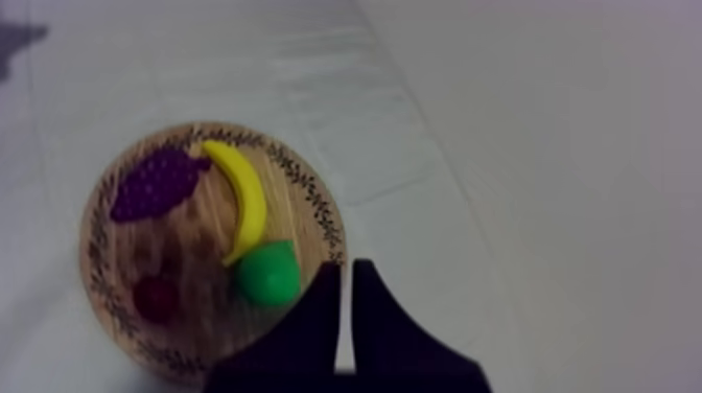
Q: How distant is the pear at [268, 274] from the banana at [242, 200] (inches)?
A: That's roughly 3.6 in.
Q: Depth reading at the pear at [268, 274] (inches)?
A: About 15.2 in from the camera.
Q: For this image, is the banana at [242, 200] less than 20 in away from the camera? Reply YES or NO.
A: YES
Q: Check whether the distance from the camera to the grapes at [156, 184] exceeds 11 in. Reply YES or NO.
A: YES
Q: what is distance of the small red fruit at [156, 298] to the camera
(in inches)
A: 13.5 in from the camera.
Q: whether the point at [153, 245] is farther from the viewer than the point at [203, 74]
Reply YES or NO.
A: NO
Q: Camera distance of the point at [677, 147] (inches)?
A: The camera is 14.9 in from the point at [677, 147].
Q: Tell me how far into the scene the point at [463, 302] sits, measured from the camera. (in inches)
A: Maybe 21.3 in.
